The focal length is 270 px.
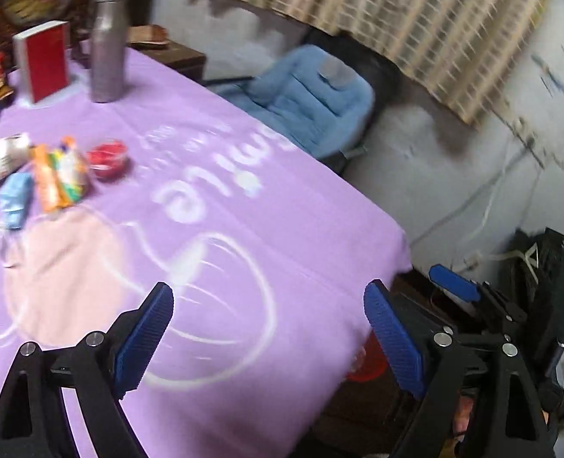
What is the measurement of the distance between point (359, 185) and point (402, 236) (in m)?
0.860

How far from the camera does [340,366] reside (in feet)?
0.736

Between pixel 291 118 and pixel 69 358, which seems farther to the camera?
pixel 291 118

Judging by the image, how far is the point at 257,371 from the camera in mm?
201

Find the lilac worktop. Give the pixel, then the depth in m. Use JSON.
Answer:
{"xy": [226, 239], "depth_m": 0.269}

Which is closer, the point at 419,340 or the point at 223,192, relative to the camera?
the point at 419,340

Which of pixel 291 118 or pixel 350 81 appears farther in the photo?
pixel 291 118

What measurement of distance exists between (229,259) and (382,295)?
18.4 centimetres

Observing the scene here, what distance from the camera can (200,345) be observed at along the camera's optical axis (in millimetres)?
199

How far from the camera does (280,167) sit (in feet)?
1.159

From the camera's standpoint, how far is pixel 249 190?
317mm

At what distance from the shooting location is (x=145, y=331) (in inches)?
3.14

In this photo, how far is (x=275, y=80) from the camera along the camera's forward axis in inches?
33.01

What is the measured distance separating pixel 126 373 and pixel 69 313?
0.174 m

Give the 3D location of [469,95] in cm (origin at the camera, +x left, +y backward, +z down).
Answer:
(-59.9, -60.1, -40.7)

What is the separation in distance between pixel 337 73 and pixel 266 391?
32.28 inches

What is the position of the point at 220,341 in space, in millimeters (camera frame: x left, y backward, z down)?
(51, -208, 96)

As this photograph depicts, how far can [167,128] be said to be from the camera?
338mm
